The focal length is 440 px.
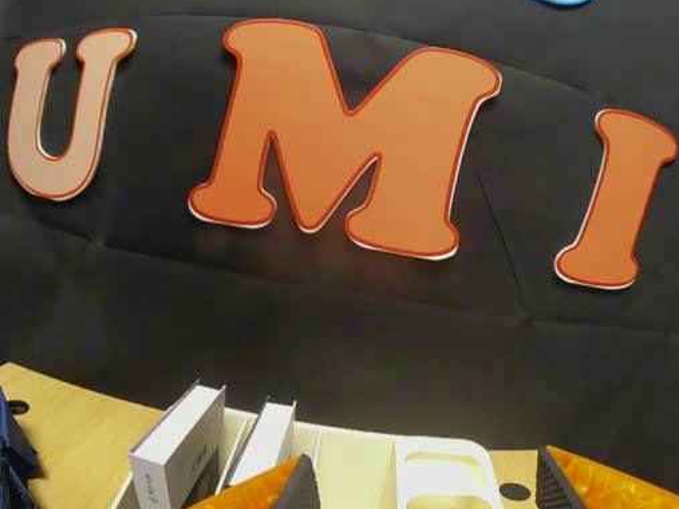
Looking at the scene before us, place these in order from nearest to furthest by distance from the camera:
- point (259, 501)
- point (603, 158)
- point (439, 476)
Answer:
point (259, 501) < point (439, 476) < point (603, 158)

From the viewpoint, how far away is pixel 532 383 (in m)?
0.593

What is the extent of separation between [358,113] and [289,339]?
361mm

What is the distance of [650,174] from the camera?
48.7 centimetres

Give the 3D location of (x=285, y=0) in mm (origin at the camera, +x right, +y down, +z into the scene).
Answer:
(-87, -381, 481)

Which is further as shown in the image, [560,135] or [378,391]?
[378,391]

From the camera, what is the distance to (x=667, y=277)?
20.68 inches

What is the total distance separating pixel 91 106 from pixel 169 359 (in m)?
0.459

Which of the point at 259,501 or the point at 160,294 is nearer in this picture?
the point at 259,501

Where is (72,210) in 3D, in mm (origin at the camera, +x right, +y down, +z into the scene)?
(-426, -81, 587)

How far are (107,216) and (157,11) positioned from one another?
34.8cm

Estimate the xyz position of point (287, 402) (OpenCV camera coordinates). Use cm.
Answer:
(-8.9, 26.2, 64.6)

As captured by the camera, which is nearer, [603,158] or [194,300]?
[603,158]

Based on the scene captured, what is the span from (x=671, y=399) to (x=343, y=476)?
614mm

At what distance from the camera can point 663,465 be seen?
1.991 feet

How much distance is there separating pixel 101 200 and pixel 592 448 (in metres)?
0.954

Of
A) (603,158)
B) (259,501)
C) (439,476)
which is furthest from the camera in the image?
(603,158)

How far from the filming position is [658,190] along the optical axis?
49.4 centimetres

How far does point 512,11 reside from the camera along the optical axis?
0.459 m

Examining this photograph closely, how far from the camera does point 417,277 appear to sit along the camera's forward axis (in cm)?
56.2

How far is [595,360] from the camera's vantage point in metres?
0.571

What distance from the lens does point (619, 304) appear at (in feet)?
1.786

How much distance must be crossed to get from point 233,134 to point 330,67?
15.3 centimetres
